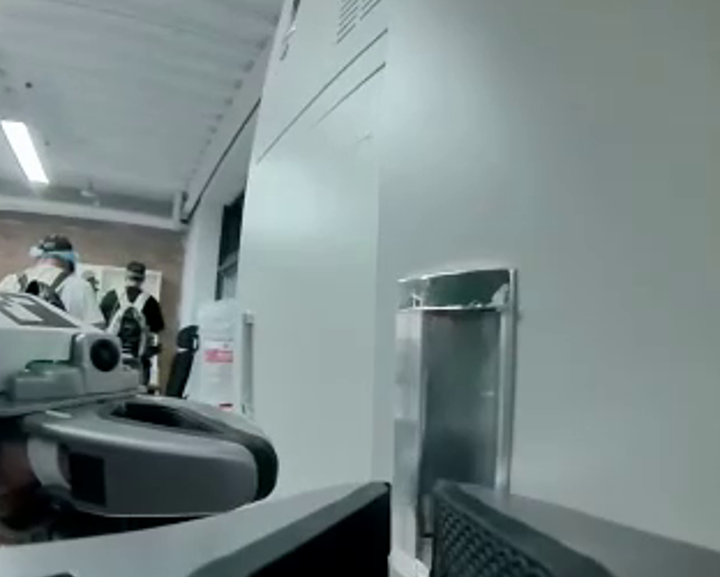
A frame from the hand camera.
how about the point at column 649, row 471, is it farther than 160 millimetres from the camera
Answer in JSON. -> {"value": false}
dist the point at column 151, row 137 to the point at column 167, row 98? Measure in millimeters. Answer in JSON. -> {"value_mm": 638}
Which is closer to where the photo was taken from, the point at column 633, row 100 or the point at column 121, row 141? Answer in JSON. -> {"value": "point at column 633, row 100"}
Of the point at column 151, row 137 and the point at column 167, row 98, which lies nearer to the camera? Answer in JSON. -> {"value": "point at column 167, row 98"}
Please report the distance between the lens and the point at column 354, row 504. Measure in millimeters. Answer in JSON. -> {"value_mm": 86}
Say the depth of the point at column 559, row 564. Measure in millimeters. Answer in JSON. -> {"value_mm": 49}
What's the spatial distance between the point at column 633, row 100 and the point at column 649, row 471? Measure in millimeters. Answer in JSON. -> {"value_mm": 117}
